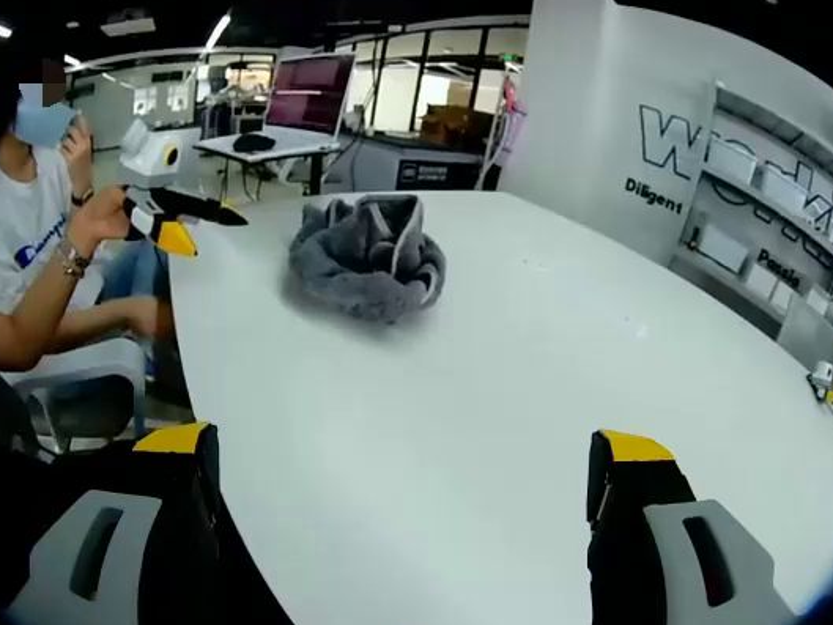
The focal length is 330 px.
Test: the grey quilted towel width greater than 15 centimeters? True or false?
True
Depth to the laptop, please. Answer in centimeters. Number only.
77.0
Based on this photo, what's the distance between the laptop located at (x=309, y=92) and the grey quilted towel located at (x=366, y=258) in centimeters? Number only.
63.3
